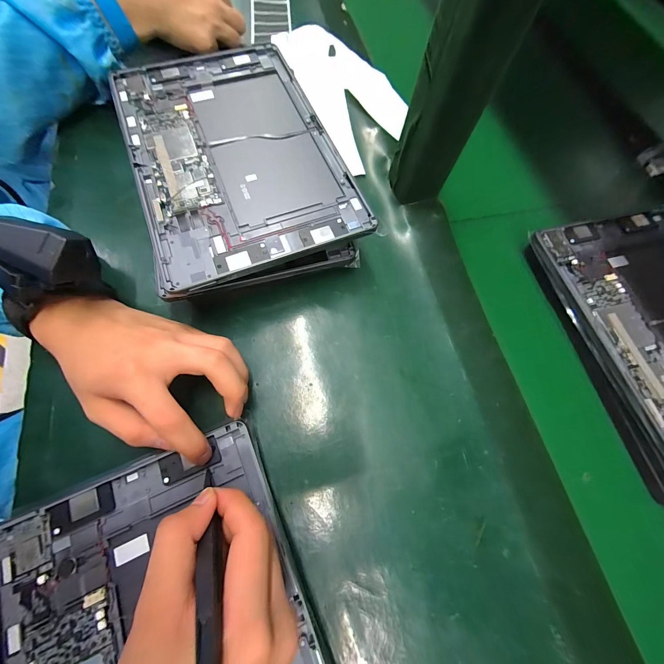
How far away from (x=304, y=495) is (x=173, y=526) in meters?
0.09

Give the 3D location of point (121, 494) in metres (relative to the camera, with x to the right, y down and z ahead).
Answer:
(-0.144, 0.111, 0.194)

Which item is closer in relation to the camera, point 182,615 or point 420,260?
point 182,615

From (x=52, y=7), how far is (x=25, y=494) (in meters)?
0.41

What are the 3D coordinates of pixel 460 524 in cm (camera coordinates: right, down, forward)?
(9.4, 14.1, 20.8)

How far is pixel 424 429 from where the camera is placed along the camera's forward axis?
0.23m

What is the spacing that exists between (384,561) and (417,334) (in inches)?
6.81

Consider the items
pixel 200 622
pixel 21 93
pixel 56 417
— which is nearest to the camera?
pixel 200 622

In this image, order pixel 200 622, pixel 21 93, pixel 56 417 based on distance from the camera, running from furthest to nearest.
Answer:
pixel 21 93, pixel 56 417, pixel 200 622

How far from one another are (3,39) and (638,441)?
0.64 metres

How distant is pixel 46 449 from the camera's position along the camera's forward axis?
212 millimetres

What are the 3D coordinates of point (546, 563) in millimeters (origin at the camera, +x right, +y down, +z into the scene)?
(151, 163, 200)

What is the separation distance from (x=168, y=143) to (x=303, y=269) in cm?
16.1

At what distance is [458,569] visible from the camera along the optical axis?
199mm

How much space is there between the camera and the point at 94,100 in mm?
318

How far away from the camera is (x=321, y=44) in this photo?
0.40 metres

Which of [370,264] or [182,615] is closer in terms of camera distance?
[182,615]

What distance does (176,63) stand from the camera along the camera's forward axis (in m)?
0.28

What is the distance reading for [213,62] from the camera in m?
0.29

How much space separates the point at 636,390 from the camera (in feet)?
0.74

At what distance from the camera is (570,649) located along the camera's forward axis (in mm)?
183

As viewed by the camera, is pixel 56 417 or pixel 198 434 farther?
pixel 56 417

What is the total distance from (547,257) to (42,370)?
446 mm
